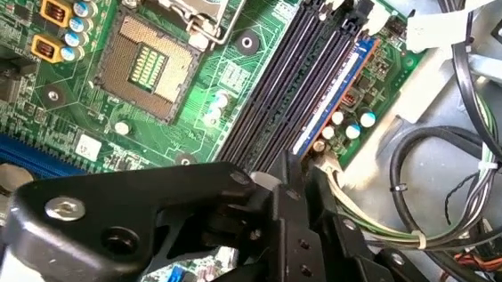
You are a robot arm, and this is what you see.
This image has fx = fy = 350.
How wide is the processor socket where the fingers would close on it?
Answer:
~0.043 m
